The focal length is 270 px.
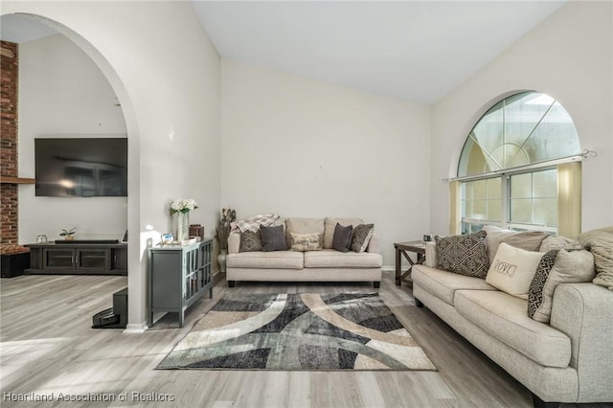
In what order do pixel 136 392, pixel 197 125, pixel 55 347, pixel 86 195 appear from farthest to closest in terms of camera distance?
pixel 86 195
pixel 197 125
pixel 55 347
pixel 136 392

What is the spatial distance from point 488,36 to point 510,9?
0.41 m

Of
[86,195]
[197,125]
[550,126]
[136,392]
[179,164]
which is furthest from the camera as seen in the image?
[86,195]

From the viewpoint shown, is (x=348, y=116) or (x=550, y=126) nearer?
(x=550, y=126)

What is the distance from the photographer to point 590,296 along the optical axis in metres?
1.43

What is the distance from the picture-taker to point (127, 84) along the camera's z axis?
2381 mm

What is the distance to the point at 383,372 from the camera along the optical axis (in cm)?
190

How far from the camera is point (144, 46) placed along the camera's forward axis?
2615 millimetres

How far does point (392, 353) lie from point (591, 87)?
8.61 ft

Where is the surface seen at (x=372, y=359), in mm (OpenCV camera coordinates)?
(492, 1168, 2039)

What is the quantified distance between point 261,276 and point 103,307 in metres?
1.85

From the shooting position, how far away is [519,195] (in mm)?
3084

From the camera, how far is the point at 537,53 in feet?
8.62

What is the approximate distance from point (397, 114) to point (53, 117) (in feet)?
19.7

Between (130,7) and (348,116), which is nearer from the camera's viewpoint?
(130,7)

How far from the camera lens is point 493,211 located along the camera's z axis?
3.51 m

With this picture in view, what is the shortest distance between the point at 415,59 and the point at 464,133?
4.16 feet

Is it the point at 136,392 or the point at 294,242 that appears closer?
the point at 136,392

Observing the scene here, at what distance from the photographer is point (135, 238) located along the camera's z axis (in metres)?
2.51

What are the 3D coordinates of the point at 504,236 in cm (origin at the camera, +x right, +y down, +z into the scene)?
(193, 31, 265)

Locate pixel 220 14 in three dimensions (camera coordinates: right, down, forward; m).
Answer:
(-1.17, -2.59, 3.72)

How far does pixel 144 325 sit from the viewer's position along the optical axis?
8.30 feet

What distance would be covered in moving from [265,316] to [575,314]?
94.1 inches
